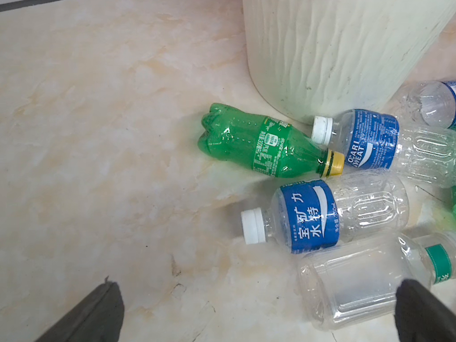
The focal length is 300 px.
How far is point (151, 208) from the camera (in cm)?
33.6
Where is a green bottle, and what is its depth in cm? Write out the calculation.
Location: (258, 142)
Edge pixels: (203, 126), (342, 167)
Size in the image = √((342 − 203)² + (167 − 126)²) = 145 px
Physical size ≈ 15.6 cm
Distance from the camera = focal length × physical size ÷ size in the image = 300 × 15.6 ÷ 145 = 32.3 cm
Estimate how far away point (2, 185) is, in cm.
34.5
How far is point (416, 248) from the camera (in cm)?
28.0
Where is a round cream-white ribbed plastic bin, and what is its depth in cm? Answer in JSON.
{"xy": [336, 46], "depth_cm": 27.3}
